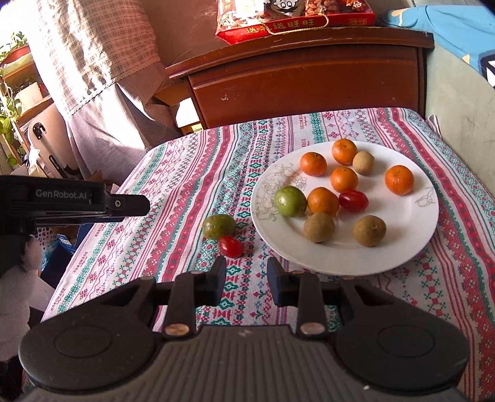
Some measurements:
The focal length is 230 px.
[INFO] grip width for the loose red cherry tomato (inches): 1
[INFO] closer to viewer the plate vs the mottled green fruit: plate
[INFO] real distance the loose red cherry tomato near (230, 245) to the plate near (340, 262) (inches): 4
